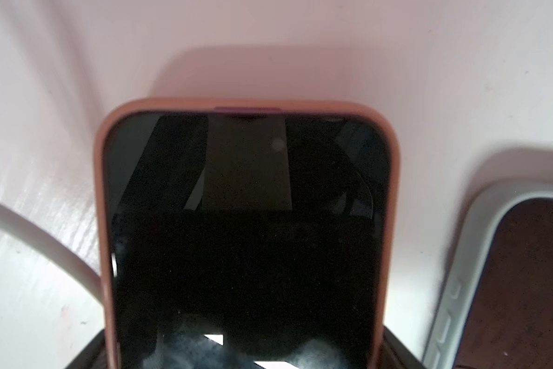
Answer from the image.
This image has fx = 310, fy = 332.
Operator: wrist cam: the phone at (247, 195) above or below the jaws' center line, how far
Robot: Looks like 4.6 cm up.
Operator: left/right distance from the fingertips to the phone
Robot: That's 0.1 cm to the right.
